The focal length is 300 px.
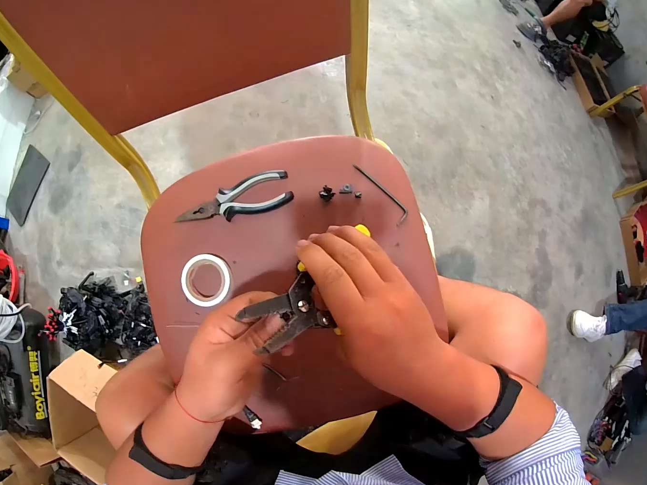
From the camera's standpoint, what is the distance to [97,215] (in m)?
0.811

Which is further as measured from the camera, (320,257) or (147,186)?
(147,186)

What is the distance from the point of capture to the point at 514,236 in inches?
33.12

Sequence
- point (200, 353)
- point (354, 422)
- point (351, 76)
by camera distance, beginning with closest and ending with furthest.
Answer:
point (200, 353), point (351, 76), point (354, 422)

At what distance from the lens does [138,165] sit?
0.384 meters

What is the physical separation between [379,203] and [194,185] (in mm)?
246

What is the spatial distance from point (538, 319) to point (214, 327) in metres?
0.374

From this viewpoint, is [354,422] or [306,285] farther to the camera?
[354,422]

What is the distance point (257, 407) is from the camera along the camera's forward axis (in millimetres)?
331

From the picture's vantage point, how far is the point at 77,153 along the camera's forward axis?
0.817 m

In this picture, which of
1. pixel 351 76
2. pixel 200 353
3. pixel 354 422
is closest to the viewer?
pixel 200 353

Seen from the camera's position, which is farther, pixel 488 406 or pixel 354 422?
pixel 354 422

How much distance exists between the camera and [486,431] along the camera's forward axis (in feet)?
0.698

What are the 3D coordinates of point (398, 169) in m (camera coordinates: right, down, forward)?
(0.101, -0.097, 0.379)

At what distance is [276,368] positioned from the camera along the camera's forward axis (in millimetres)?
345

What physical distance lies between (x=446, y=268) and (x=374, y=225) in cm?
54.6

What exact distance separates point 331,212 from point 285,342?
208 millimetres

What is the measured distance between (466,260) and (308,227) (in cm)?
65.0

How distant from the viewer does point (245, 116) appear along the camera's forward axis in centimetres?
83.9

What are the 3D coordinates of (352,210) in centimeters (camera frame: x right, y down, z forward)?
(3.7, -4.0, 37.2)

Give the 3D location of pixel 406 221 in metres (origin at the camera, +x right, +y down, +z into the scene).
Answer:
(0.108, -0.026, 0.370)

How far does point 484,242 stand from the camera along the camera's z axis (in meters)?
0.839

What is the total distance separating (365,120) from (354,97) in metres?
0.042
